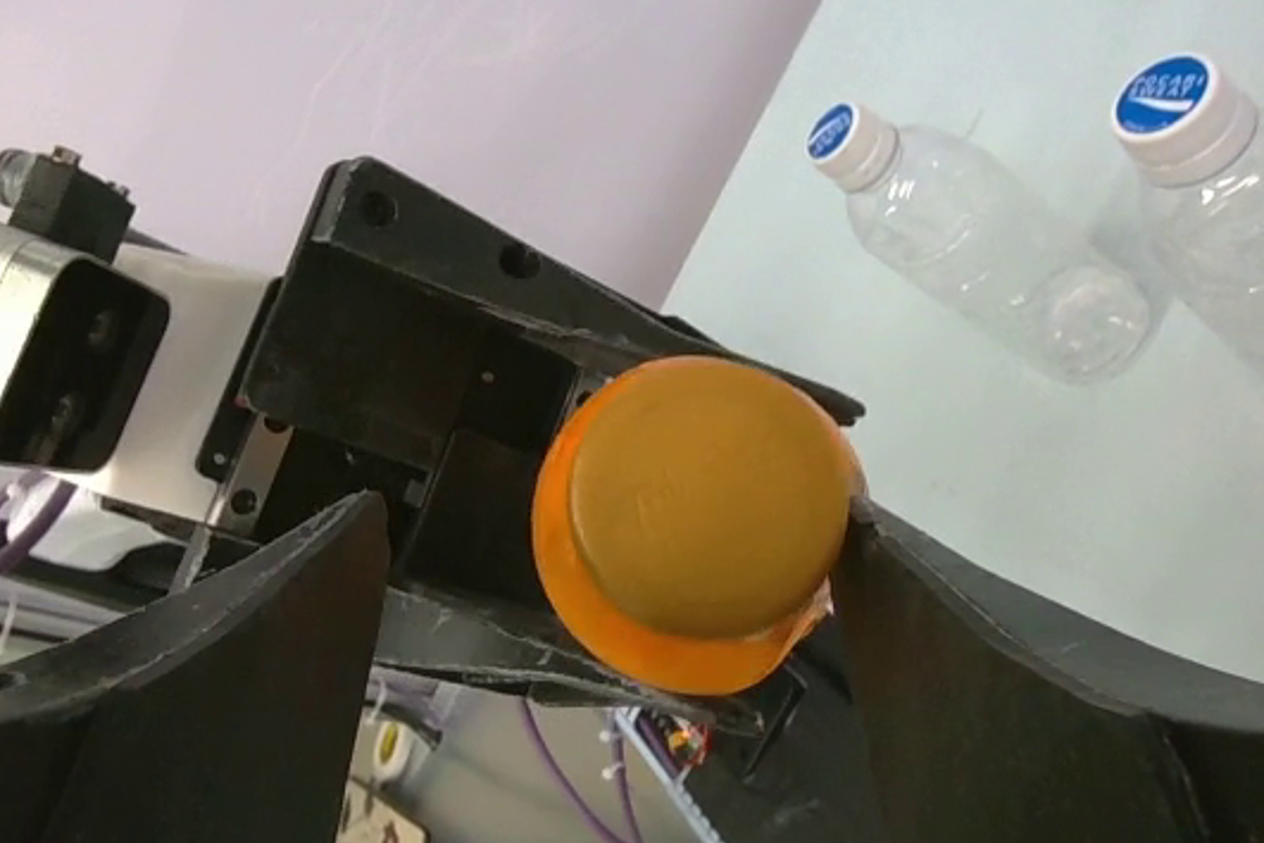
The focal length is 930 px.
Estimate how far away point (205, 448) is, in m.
0.21
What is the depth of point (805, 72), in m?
0.78
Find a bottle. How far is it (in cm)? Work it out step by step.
Pixel: (939, 210)
Opposite edges: (935, 296), (1018, 179)
Span in the image = sqrt((1018 - 935)^2 + (296 - 179)^2) = 143 px
Actual span: about 6.0 cm
Depth = focal length * actual span / span in the image = 930 * 6.0 / 143 = 39.0 cm
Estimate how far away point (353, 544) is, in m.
0.13
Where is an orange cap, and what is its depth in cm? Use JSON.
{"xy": [693, 491], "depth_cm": 12.4}
